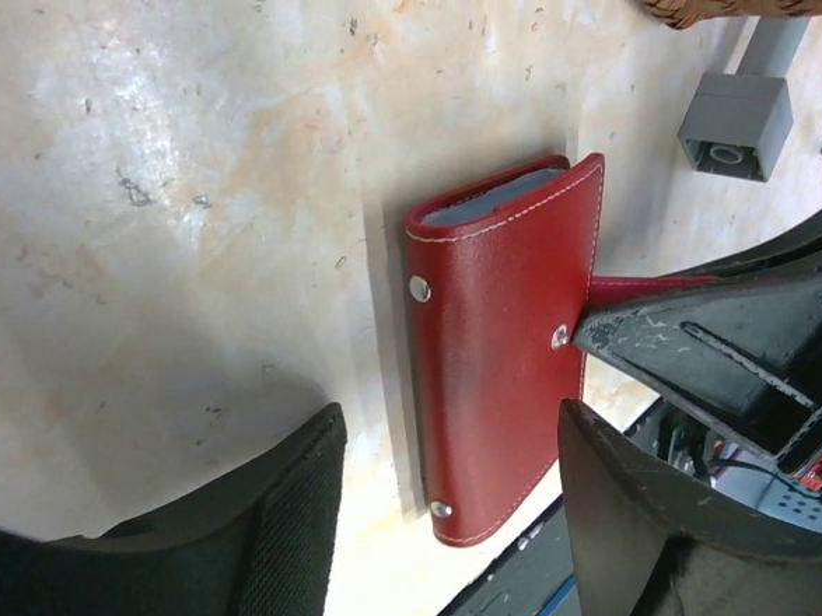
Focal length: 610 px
Query: Moving forward 4.1 cm along where it's aimed, does the hand stay short of the red card holder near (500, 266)? True or false?
Result: false
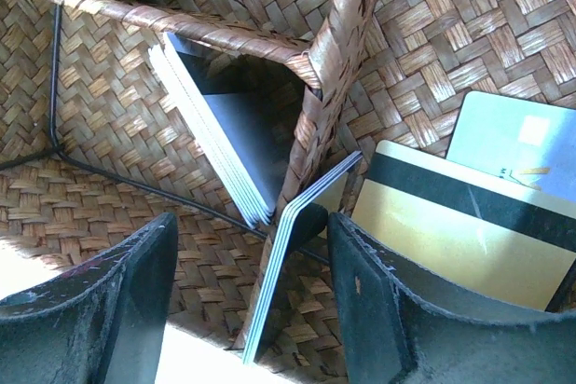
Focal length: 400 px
Query: Moving forward 2 cm along where it's aimed, does the hand stay short of the wicker basket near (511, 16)? True or false?
Result: true
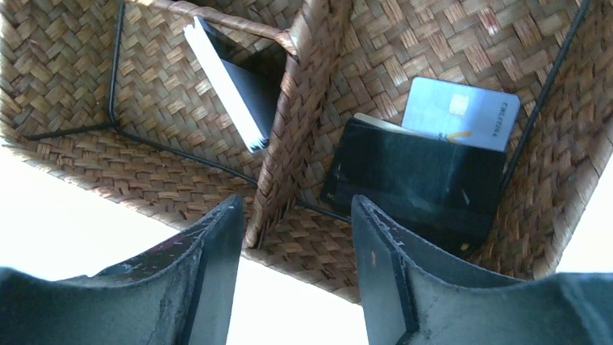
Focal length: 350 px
Query: Moving forward 6 cm along where it's aimed, does the hand stay short of the wicker basket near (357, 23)? True or false?
Result: true
